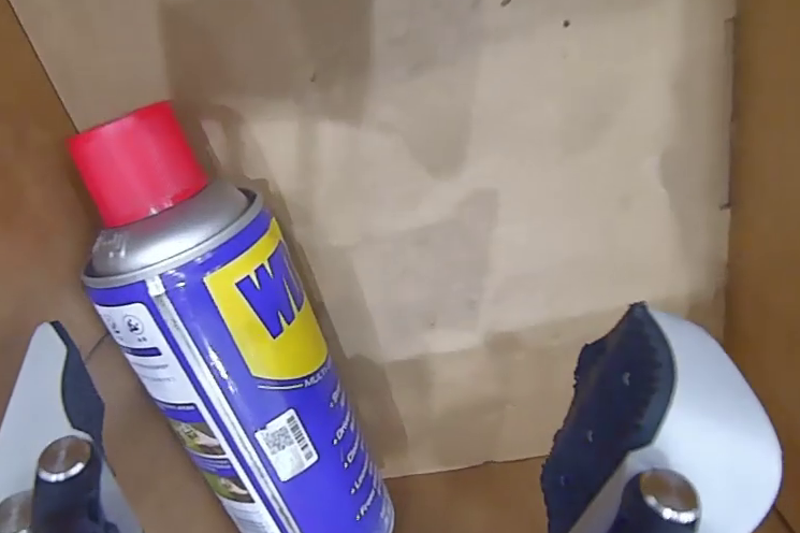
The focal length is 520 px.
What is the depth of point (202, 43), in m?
0.17
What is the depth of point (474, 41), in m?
0.16
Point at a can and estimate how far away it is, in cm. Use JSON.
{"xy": [236, 388], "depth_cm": 16.0}
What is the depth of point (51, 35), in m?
0.17
